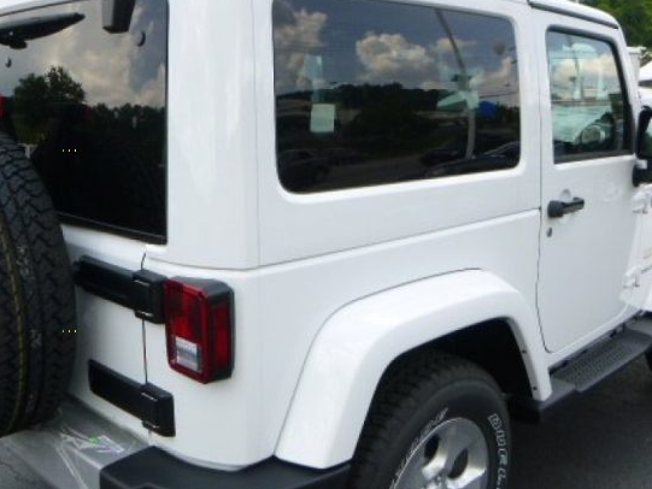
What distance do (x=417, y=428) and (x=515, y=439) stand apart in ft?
5.71

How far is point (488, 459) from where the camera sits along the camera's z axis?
99.1 inches

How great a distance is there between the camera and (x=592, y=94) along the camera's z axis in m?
3.24

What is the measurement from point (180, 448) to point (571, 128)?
2002mm

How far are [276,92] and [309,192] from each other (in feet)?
0.89

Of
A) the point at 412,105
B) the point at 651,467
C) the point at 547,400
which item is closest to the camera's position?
the point at 412,105

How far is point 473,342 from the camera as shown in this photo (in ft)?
8.75

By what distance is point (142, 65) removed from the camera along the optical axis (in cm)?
200

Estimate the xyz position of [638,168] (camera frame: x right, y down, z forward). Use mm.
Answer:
(1397, -341, 3459)

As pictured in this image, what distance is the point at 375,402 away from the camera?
2151 millimetres

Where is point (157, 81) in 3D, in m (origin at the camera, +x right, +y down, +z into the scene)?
(-0.43, -0.42, 1.96)

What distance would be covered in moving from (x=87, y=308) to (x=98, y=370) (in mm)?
187

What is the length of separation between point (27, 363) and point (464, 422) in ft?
4.31

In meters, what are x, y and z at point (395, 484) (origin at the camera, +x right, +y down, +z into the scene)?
(0.20, 0.69, 2.15)

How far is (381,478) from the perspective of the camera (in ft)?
6.75

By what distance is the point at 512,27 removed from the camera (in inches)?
106

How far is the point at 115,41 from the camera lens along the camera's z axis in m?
2.09

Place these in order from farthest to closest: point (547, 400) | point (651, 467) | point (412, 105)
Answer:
1. point (651, 467)
2. point (547, 400)
3. point (412, 105)

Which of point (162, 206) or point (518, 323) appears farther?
point (518, 323)

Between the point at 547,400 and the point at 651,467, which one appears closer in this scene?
the point at 547,400

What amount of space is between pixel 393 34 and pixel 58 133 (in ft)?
3.48

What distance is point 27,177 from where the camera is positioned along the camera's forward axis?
2099mm

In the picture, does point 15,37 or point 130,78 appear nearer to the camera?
point 130,78
